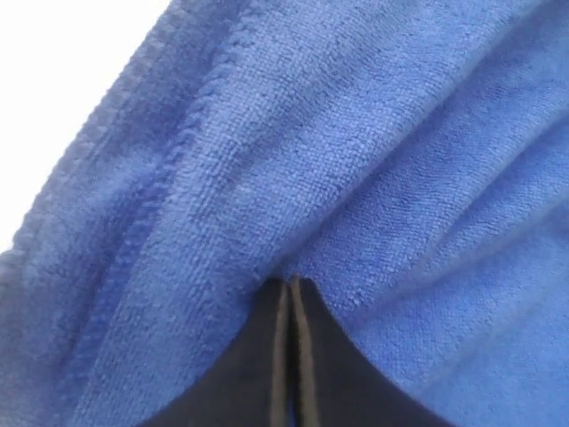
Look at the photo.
<question>Could you estimate how far pixel 187,244 is from the camera? Use cm.</question>
<answer>10.5</answer>
<question>Could you figure out which of pixel 26,271 and pixel 421,259 is farther away?</question>
<answer>pixel 421,259</answer>
<question>Looking at this photo, what's the depth of pixel 476,284? Use cm.</question>
<answer>13.9</answer>
<question>So which is further, pixel 340,382 or pixel 386,342?</question>
<answer>pixel 386,342</answer>
<question>Please tell me the depth of pixel 51,301 as seen from the camera. Use cm.</question>
<answer>10.2</answer>
